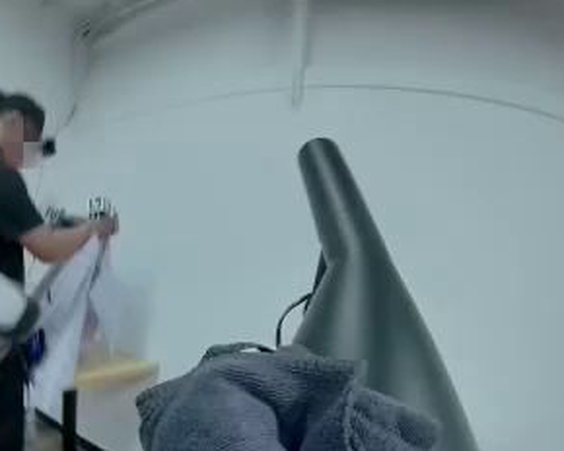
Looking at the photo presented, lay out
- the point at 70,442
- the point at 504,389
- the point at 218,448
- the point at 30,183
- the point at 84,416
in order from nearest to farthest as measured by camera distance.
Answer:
the point at 218,448
the point at 504,389
the point at 70,442
the point at 84,416
the point at 30,183

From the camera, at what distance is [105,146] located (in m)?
1.840

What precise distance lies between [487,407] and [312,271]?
87.9cm

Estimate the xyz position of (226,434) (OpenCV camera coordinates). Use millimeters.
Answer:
(-17, 63, 73)

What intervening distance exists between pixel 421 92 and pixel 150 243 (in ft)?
4.914

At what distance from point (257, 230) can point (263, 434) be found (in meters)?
1.257

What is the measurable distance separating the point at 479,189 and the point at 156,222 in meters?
1.507

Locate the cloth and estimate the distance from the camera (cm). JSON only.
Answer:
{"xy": [281, 424], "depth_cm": 8.4}

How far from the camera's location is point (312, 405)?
0.089 metres

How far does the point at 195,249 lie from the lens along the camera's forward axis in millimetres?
1396

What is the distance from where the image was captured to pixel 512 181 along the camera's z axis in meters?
1.091

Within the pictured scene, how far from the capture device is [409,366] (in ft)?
0.460

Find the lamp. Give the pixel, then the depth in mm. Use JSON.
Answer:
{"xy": [368, 308], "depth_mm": 172}

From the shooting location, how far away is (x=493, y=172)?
1124 mm

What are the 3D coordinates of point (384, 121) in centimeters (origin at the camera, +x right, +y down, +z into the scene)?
(44.3, -47.1, 131.9)

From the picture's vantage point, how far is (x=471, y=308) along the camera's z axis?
986 mm

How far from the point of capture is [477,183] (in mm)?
1128

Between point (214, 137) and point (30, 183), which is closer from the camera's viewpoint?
point (214, 137)

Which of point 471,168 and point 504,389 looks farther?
point 471,168
